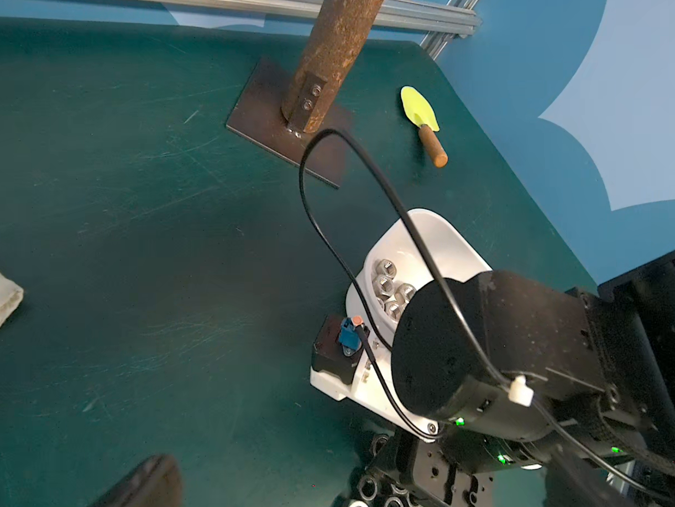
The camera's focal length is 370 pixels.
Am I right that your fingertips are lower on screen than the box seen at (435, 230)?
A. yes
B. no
A.
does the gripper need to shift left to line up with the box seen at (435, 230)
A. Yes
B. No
B.
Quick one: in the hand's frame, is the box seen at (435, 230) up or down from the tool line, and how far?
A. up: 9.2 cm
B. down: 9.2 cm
B.
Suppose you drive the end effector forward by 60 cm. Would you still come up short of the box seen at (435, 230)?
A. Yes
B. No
B.
